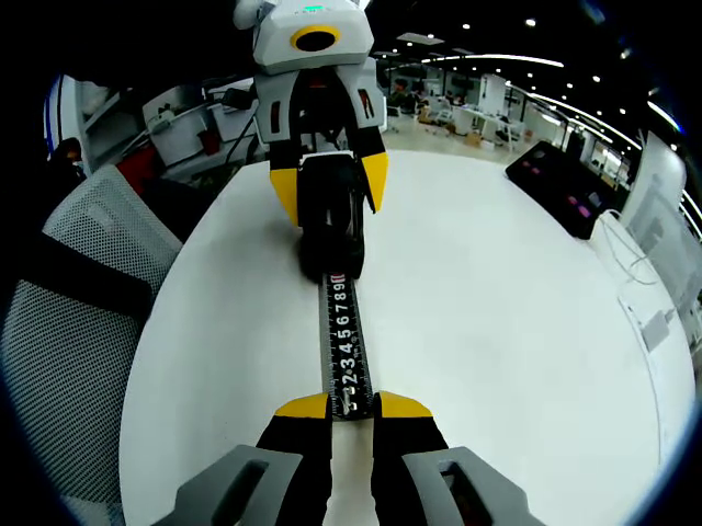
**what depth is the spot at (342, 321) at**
About 15.1 cm.

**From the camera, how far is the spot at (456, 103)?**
About 341.2 cm.

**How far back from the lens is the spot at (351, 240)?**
About 16.3 cm.

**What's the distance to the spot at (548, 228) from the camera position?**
About 25.5 cm.

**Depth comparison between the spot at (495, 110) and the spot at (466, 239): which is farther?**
The spot at (495, 110).

